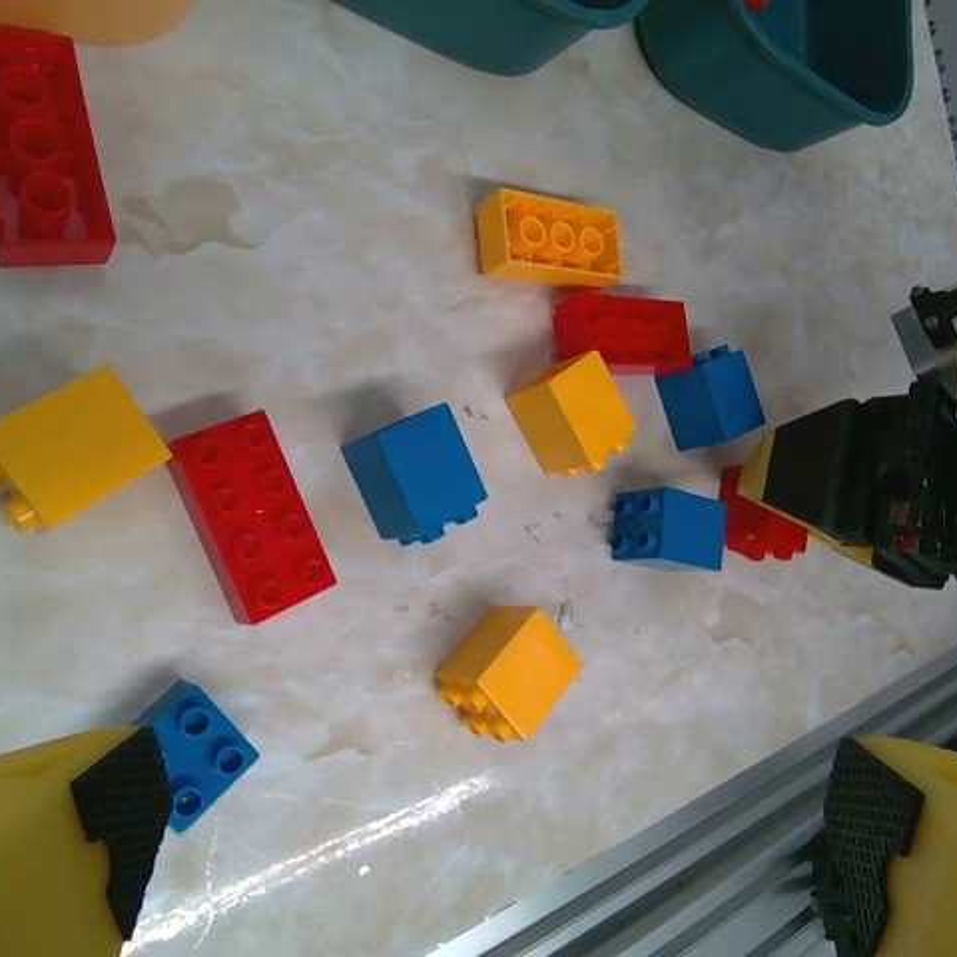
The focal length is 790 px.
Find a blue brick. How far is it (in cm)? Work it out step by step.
Position in the image: (666, 527)
Endpoints: (613, 526), (725, 530)
Size in pixels = sqrt((725 - 613)**2 + (530 - 526)**2) = 112 px
Actual size ~ 5.0 cm
Depth = focal length * actual size / size in pixels = 790 * 5.0 / 112 = 35.3 cm
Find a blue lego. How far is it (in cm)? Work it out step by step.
Position in the image: (413, 469)
Endpoints: (393, 423), (442, 534)
Size in pixels = sqrt((442 - 393)**2 + (534 - 423)**2) = 121 px
Actual size ~ 4.2 cm
Depth = focal length * actual size / size in pixels = 790 * 4.2 / 121 = 27.4 cm
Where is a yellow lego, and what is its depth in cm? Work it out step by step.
Position in the image: (72, 447)
Endpoints: (8, 484), (136, 407)
Size in pixels = sqrt((136 - 8)**2 + (484 - 407)**2) = 149 px
Actual size ~ 3.8 cm
Depth = focal length * actual size / size in pixels = 790 * 3.8 / 149 = 20.1 cm
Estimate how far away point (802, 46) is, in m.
0.485
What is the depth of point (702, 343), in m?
0.410
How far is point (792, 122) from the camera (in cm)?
41.7
